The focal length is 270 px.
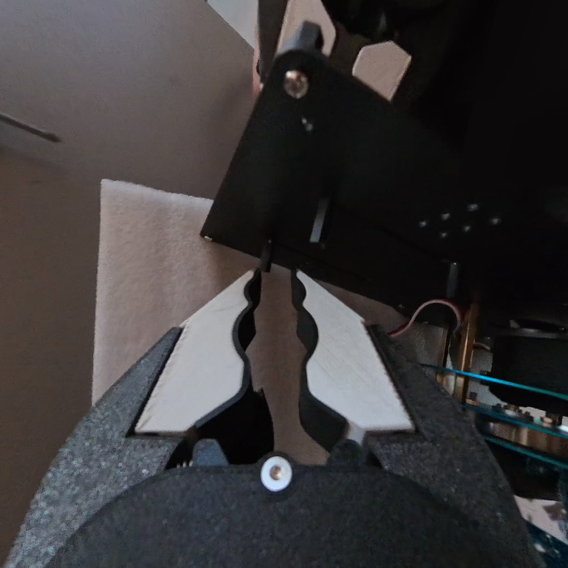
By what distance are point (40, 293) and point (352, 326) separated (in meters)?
0.138

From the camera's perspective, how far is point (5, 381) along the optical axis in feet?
0.353

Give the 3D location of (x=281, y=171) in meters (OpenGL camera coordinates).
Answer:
(-0.001, 0.034, -0.084)

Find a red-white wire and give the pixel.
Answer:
(442, 301)

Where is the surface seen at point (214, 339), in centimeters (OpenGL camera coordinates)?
(-2.3, -1.9, -8.7)

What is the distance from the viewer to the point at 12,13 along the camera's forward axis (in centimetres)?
15.0

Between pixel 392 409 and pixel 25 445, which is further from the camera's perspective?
pixel 25 445

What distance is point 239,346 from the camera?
0.281ft

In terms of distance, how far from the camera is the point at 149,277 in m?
0.145

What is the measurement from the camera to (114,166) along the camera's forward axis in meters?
0.154

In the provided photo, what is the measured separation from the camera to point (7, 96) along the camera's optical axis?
0.451 ft

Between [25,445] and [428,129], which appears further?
[25,445]

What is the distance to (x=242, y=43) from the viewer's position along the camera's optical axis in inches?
9.39

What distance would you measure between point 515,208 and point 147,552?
0.358ft

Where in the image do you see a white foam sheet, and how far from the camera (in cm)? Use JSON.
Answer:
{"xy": [152, 254], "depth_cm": 14.9}

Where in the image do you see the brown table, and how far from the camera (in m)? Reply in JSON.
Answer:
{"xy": [26, 289], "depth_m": 0.119}

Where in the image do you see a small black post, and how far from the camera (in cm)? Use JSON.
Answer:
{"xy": [266, 259], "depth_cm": 14.1}

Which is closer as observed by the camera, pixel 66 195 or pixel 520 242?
pixel 520 242

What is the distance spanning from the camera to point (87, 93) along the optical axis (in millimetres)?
158

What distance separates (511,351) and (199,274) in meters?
0.199

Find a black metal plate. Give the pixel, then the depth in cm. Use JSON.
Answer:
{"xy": [307, 170], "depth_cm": 8.1}

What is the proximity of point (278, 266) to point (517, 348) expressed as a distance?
16.0 cm
